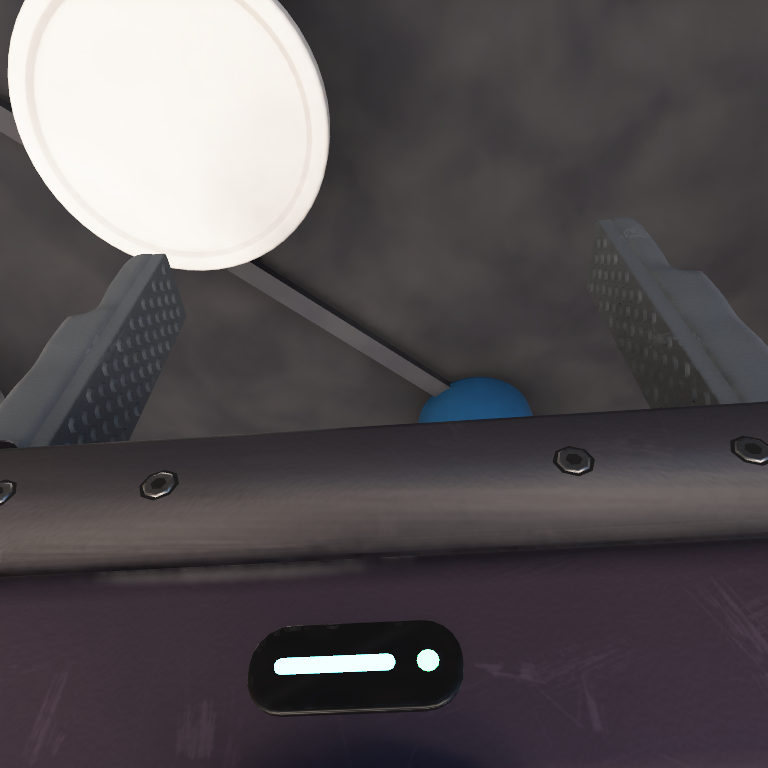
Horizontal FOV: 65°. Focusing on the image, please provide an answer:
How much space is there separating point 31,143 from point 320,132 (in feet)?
0.290

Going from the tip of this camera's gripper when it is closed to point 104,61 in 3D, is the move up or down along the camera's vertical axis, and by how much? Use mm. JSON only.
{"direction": "up", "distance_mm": 62}

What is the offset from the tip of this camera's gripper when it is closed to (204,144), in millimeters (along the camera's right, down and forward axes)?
(-55, -44, 26)

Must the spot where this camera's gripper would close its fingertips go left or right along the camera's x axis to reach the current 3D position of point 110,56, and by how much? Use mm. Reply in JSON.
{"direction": "left", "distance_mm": 77}

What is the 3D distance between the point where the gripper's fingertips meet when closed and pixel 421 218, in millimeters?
133

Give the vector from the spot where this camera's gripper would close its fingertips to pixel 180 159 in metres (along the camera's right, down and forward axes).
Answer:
(-0.063, -0.040, 0.029)

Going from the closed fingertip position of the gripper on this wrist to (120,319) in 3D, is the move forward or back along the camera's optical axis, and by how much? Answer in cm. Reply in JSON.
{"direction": "back", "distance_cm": 2.9}

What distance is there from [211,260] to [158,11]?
0.241ft

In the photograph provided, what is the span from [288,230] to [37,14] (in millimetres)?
88

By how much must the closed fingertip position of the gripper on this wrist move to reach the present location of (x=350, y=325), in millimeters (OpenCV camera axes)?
(-16, 1, 147)

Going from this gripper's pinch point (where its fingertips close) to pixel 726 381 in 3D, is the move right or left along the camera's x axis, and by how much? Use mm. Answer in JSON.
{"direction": "right", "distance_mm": 58}

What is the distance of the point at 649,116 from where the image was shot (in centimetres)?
25.9

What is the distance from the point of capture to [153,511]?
71mm

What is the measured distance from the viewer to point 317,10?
0.234 m

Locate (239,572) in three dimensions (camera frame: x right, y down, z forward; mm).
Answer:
(-15, 20, 63)

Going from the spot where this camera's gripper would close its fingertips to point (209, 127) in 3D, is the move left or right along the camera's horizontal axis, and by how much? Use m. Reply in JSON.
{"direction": "left", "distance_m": 0.053}

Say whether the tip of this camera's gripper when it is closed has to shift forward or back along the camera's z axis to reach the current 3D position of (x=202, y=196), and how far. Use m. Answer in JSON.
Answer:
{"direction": "forward", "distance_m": 0.036}

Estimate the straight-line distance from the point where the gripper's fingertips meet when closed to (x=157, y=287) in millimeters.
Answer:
57

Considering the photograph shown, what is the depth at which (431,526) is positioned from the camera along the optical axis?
6.6cm

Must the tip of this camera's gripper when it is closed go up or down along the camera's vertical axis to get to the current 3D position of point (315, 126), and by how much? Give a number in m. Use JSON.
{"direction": "up", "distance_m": 0.048}
